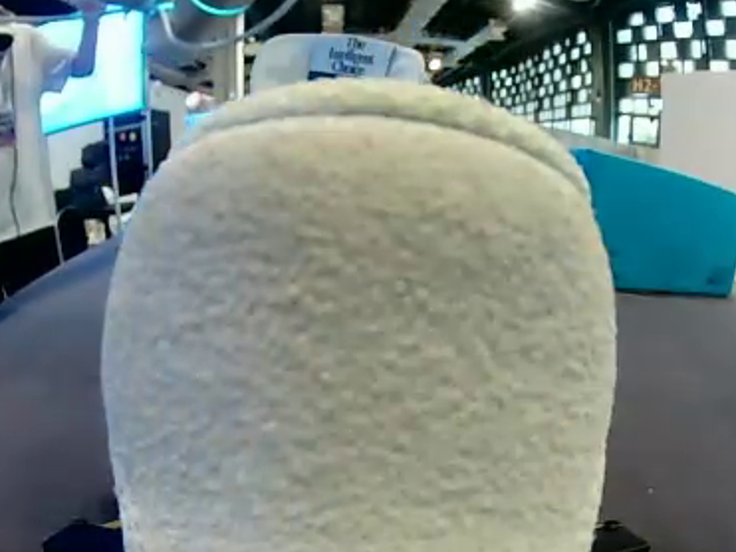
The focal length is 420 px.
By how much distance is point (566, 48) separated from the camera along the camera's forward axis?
5.795 m

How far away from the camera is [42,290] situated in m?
0.392

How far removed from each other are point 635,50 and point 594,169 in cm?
681.8

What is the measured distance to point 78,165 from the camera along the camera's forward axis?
11.719 ft

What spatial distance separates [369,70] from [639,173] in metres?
0.329

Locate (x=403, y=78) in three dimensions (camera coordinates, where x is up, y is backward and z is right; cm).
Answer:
(8.0, -15.4, 1.5)

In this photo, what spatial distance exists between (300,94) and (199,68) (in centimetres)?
729.7

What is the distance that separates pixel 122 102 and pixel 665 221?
2.081 m

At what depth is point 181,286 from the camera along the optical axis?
46mm

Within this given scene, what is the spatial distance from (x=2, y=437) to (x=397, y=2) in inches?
293.20

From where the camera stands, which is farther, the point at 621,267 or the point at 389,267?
the point at 621,267

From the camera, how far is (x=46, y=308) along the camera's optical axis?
33.1 cm

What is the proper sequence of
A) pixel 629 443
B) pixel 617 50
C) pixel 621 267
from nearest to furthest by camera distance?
pixel 629 443 → pixel 621 267 → pixel 617 50

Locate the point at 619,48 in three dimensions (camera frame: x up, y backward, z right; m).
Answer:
(3.782, -5.008, 3.913)

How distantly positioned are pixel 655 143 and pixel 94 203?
6.857 meters

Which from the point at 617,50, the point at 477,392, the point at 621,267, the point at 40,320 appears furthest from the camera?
the point at 617,50

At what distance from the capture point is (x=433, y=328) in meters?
0.045

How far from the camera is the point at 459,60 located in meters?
6.790

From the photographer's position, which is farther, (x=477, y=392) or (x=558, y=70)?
(x=558, y=70)

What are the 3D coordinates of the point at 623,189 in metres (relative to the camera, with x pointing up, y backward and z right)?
(0.096, -0.352, 0.250)

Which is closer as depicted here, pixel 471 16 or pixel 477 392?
pixel 477 392

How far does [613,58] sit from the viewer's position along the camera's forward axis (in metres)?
5.188

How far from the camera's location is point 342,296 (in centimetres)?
4.5
